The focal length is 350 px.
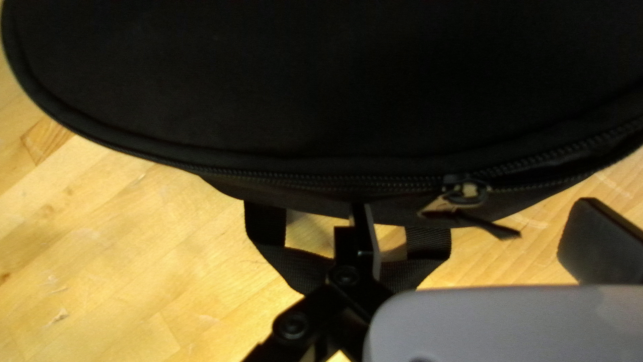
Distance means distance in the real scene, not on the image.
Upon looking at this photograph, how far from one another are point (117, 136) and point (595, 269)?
0.18m

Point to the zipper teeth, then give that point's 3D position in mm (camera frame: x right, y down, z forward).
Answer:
(562,151), at (69, -10, 100)

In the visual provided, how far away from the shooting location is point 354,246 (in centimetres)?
12.2

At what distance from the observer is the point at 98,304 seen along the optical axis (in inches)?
9.43

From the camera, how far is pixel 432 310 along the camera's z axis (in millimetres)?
76

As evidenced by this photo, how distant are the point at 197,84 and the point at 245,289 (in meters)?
0.15

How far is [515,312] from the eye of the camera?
74mm

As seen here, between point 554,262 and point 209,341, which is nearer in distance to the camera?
point 554,262

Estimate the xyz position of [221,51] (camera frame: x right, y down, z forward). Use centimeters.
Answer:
(-3.2, -4.4, 11.5)

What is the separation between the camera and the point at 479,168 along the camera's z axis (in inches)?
4.07

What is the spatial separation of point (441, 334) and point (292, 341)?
3.9 centimetres

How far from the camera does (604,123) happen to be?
97 millimetres

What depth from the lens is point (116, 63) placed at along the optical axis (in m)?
0.12

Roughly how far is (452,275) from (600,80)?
0.452 feet

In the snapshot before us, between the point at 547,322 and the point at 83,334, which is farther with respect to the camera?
the point at 83,334

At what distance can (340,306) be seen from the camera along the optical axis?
101 mm

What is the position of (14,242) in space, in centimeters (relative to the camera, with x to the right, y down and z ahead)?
(-22.1, 4.0, 25.4)

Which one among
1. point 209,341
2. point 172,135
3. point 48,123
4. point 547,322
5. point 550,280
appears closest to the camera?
point 547,322
